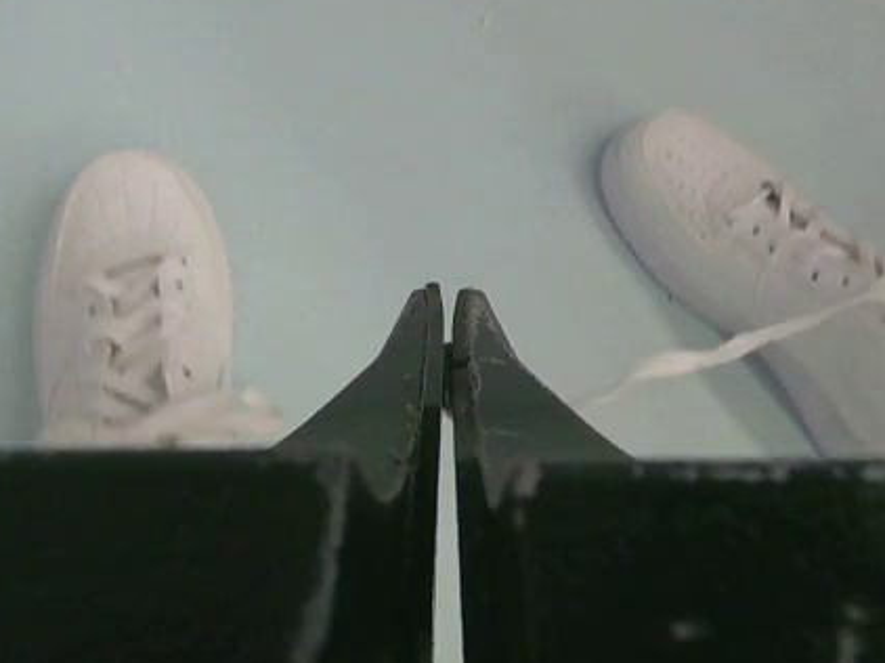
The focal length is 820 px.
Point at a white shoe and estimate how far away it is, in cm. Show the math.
Pixel: (137, 284)
Edges: (36, 307), (230, 294)
Span in pixels = sqrt((230 - 36)^2 + (307 - 294)^2) = 194 px
Real span: about 9.2 cm
Distance = focal length * real span / span in pixels = 820 * 9.2 / 194 = 38.9 cm
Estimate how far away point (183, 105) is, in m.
0.493
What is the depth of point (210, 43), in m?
0.512
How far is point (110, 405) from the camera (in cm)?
32.8
